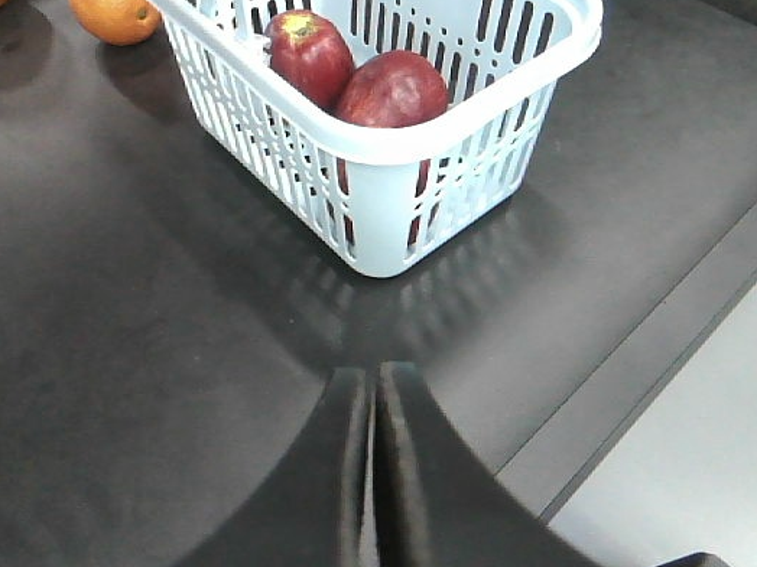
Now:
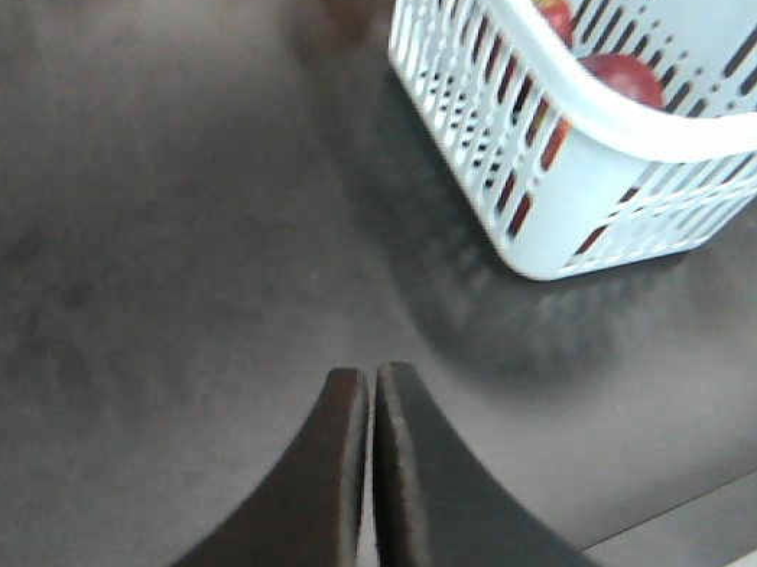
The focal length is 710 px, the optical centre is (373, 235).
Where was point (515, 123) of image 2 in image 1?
[309, 162]
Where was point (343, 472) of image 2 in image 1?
on the gripper
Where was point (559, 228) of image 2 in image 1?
[381, 235]
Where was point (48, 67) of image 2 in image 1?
out of view
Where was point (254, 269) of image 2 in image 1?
[141, 373]
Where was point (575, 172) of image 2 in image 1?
[369, 190]
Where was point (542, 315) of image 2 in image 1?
[405, 305]
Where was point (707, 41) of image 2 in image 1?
[455, 14]
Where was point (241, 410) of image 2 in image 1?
[170, 507]
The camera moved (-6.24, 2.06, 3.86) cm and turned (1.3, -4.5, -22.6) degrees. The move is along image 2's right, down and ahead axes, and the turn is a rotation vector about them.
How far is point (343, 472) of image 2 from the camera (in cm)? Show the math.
Match in image 1: it moves with the camera, so can't triangulate
Estimated depth ~ 8.3 cm
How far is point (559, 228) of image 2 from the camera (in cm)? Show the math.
Match in image 1: (381, 235)
Lens distortion: small
With the camera's turn undone = (381, 235) rotated by (-1.3, 4.5, 22.6) degrees = (432, 265)
Shift in x = 432 - 559 = -127 px
Pixels from centre = 432 - 373 = 59 px
Depth = (focal length * move right - pixels from centre * move ahead) / shift = (710 * (-6.24) - 59 * 3.86) / (-127) = (-4430.4 - 227.74) / (-127) = -4658.14 / (-127) = 36.7 cm
